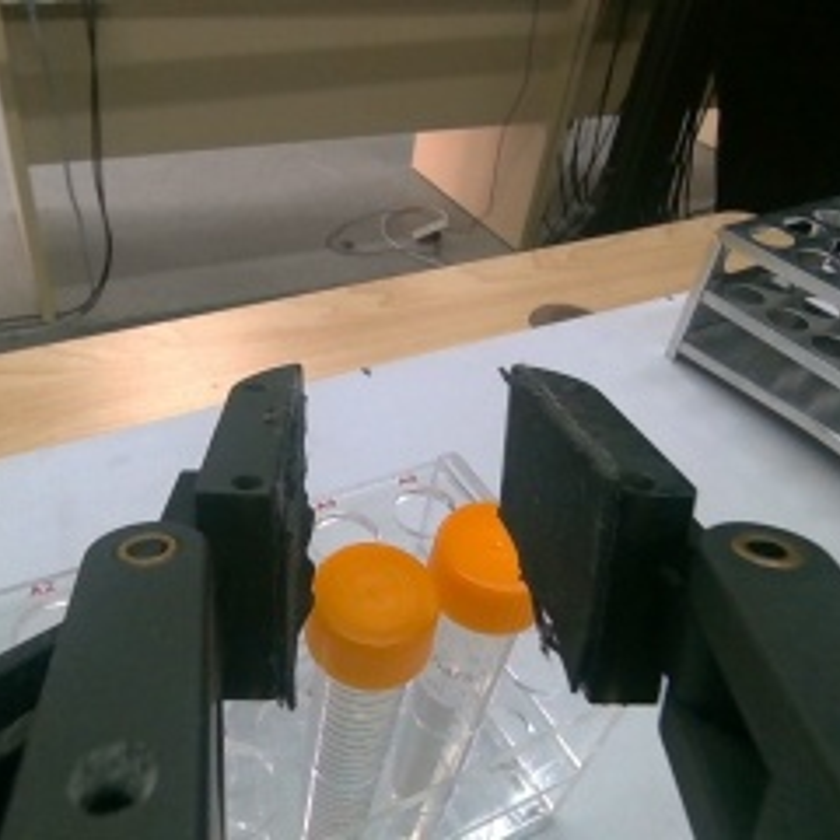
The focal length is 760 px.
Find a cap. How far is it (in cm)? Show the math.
Location: (372, 621)
Edge pixels: (358, 688), (386, 547)
Size in pixels = √((386 − 358)² + (688 − 547)²) = 144 px
Physical size ≈ 2.2 cm
Depth = focal length × physical size ÷ size in pixels = 760 × 2.2 ÷ 144 = 11.6 cm
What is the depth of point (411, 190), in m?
2.214
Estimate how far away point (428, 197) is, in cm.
217.9
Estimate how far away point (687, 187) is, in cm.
143.9
